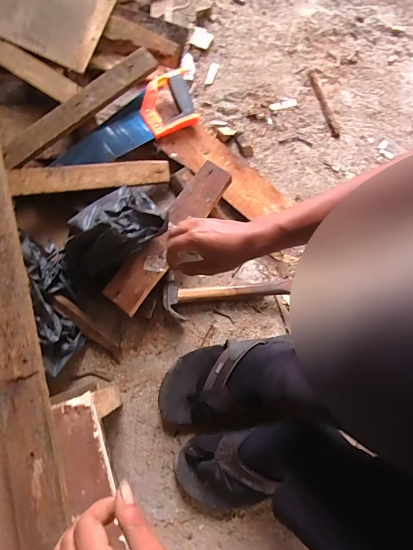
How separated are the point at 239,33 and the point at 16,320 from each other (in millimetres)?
826

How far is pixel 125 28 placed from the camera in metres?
0.704

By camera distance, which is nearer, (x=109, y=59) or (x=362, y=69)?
(x=109, y=59)

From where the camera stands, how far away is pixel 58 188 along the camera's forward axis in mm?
619

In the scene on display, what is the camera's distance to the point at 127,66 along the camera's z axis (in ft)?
2.146

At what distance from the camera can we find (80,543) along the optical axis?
240 millimetres

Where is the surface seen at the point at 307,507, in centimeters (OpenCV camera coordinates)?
(10.1, 23.9, 36.7)

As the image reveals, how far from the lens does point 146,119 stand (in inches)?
26.79

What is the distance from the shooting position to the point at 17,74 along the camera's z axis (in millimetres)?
646

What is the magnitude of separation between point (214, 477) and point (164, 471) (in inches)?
3.33

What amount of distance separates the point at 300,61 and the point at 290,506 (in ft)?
2.880

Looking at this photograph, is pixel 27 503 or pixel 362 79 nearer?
pixel 27 503

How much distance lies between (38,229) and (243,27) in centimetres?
67.2

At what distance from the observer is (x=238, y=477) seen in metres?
0.519

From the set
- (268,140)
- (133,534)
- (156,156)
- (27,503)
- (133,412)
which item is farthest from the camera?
(268,140)

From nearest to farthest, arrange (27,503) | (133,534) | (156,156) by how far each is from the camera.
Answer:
(133,534) < (27,503) < (156,156)

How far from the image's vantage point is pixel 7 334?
378 millimetres

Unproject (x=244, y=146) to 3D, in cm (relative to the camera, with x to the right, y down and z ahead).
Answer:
(7.7, -27.6, 75.6)

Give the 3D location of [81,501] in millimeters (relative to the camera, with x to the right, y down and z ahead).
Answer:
(-135, 241, 361)

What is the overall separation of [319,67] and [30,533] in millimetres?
994

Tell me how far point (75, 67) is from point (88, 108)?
0.106m

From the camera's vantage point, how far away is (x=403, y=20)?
2.915 feet

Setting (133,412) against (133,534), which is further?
(133,412)
